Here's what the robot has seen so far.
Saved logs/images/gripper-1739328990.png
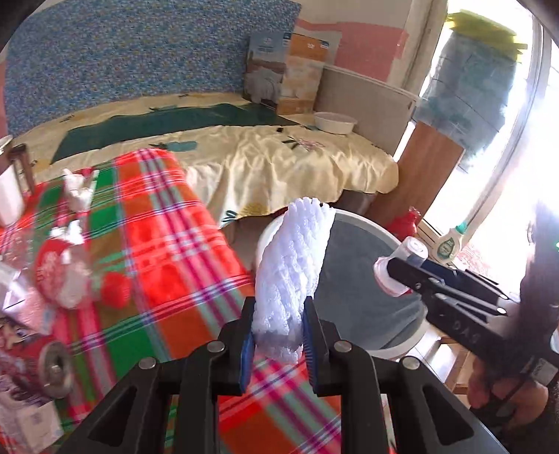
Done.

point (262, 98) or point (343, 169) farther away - Point (262, 98).
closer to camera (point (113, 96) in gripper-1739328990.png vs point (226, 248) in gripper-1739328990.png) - Point (226, 248) in gripper-1739328990.png.
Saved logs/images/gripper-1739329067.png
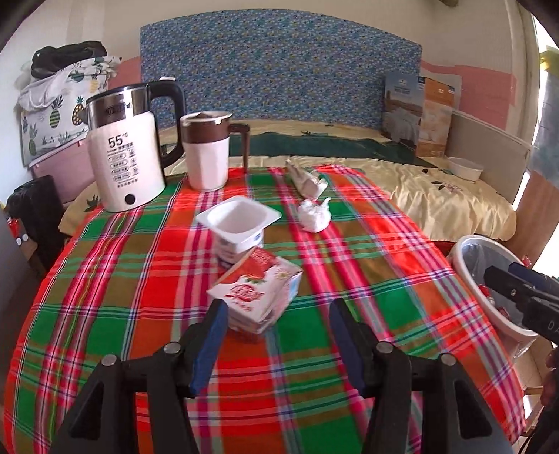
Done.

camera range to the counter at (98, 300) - 7 in.
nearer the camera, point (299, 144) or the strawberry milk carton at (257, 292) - The strawberry milk carton at (257, 292).
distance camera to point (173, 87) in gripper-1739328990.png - 43 in.
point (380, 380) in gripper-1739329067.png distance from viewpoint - 2 in.
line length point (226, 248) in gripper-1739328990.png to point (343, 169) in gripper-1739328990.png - 26 in.
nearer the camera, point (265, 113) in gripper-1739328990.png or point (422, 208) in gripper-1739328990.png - Point (422, 208) in gripper-1739328990.png.
